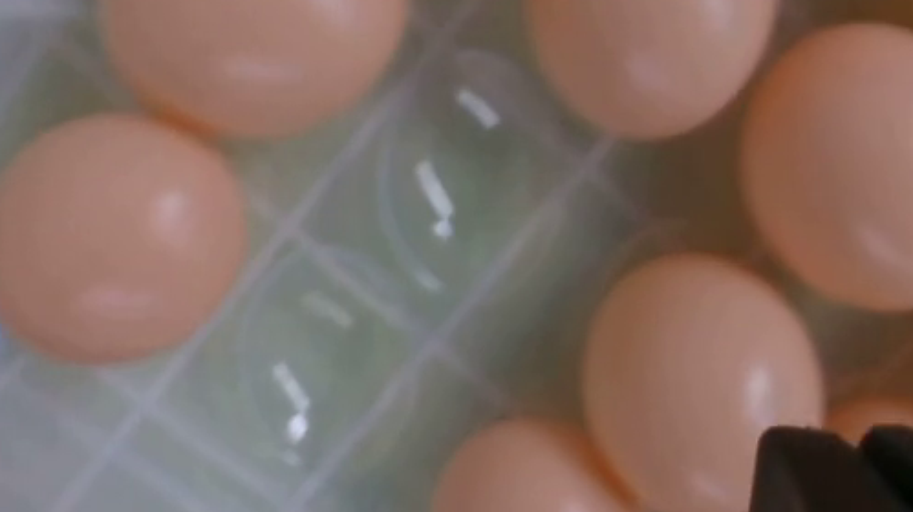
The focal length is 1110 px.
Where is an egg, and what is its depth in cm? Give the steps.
Location: (699, 384)
Edges: (620, 478), (771, 287)
Size in pixels = sqrt((771 - 620)^2 + (478 - 287)^2) = 243 px
Real size ≈ 4.6 cm
Distance from the camera = focal length * real size / size in pixels = 1110 * 4.6 / 243 = 21.0 cm
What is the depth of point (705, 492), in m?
0.200
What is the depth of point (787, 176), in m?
0.198
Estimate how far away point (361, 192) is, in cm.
23.1
